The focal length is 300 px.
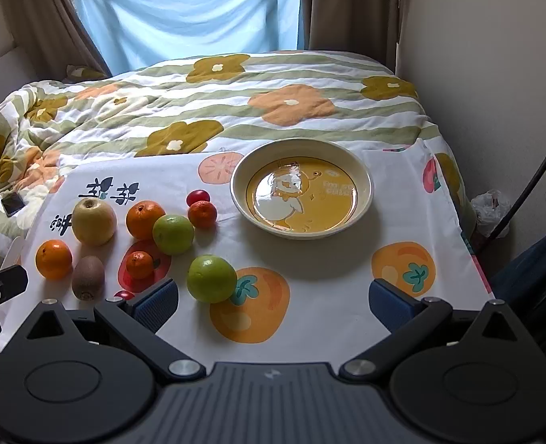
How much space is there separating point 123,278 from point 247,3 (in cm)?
158.6

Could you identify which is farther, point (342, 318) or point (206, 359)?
point (342, 318)

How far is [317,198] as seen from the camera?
1.412 ft

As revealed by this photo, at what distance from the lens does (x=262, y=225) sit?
364mm

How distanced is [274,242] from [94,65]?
5.894 ft

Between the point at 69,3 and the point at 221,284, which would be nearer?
the point at 221,284

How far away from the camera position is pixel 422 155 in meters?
0.460

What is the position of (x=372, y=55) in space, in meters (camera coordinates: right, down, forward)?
(0.542, -0.902, 1.378)

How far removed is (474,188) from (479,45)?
1.690 ft

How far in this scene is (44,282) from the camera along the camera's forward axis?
0.353 metres

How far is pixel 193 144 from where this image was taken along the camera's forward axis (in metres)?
0.846

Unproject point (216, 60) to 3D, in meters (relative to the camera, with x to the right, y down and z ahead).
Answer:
(-0.261, -0.745, 1.223)

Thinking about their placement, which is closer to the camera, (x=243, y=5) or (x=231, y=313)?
(x=231, y=313)

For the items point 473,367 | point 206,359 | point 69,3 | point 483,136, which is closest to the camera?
point 473,367

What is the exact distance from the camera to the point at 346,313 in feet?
1.062

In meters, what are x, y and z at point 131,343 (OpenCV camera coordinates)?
(-0.036, 0.031, 0.066)

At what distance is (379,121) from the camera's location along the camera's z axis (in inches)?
34.20

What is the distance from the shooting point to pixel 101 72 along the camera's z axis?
57.45 inches

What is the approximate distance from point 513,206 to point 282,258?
21.87 inches

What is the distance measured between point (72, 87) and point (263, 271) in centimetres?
150.4

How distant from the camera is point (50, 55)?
1239mm

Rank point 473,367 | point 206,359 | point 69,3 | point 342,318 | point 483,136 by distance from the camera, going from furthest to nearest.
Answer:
point 69,3, point 483,136, point 342,318, point 206,359, point 473,367

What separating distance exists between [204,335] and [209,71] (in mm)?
1187
